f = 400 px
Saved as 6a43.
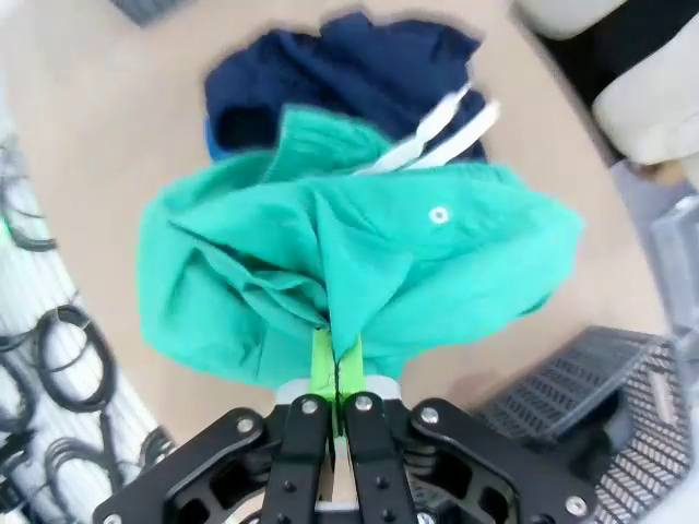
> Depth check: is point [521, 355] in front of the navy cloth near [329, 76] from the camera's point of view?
No
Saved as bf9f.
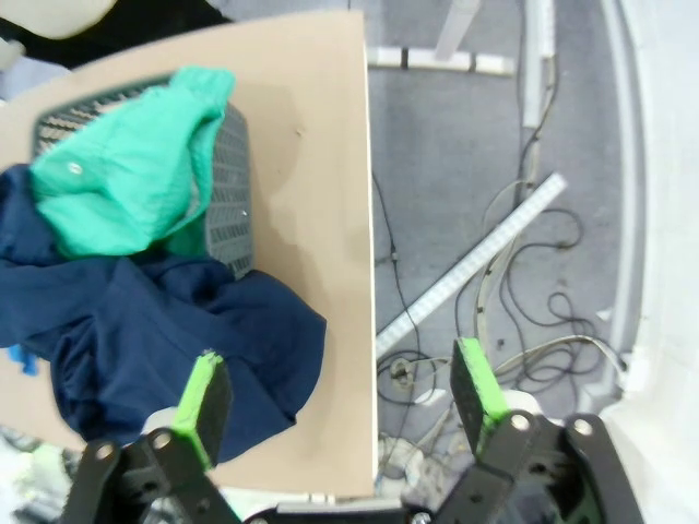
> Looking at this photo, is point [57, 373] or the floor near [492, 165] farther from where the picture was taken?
floor near [492, 165]
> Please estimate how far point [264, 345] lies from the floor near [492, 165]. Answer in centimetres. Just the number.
116.1
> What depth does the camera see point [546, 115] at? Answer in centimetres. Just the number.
119.0
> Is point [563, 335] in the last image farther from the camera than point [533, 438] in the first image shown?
Yes
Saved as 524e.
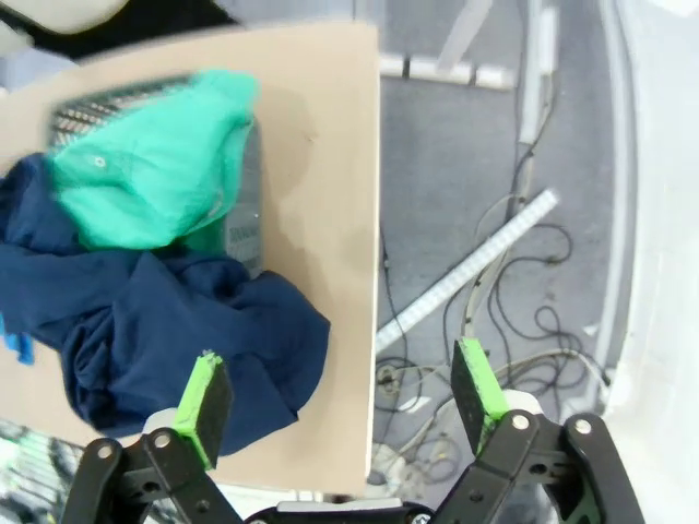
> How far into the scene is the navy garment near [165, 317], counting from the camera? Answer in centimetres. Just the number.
25.0
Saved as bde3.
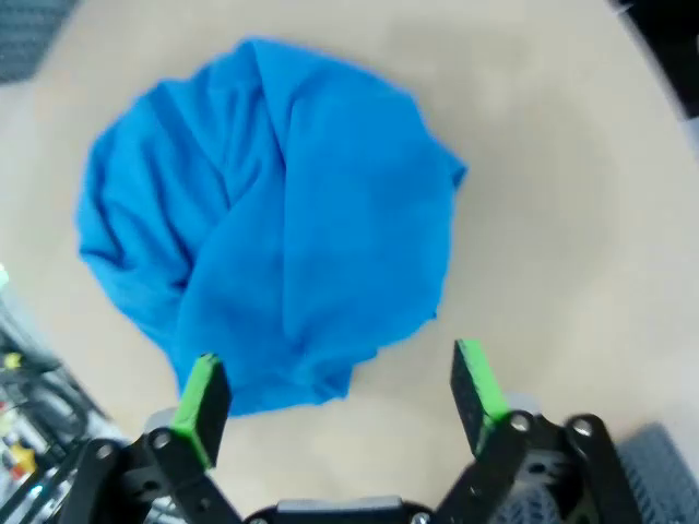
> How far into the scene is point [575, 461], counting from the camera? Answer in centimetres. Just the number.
8.0
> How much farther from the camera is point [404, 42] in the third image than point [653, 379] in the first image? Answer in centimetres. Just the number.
87.6
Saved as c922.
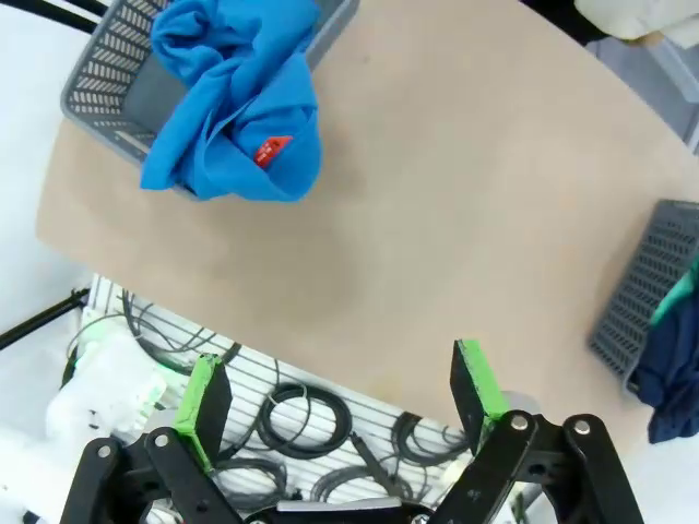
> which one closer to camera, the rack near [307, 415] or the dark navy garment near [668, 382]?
dark navy garment
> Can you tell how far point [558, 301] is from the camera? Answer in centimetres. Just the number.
53.1
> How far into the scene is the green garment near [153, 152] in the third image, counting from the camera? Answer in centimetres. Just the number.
23.4
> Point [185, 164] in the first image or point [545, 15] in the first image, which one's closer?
point [185, 164] in the first image
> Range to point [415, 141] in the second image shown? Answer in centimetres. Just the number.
124.9
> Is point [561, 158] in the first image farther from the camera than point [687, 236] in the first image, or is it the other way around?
point [687, 236] in the first image
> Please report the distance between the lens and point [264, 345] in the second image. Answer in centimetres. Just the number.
30.2
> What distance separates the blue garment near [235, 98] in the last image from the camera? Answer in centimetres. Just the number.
34.0
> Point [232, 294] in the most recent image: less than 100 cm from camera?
Yes
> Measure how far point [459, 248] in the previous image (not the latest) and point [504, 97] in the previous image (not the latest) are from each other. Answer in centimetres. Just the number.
9.5
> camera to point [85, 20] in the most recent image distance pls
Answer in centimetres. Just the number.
45.3
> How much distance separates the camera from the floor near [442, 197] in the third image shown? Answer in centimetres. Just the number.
130.0
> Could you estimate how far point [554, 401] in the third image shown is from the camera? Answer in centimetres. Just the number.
137.5
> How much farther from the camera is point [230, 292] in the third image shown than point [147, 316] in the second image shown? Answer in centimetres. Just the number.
6.0
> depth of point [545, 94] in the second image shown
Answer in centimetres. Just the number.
117.2
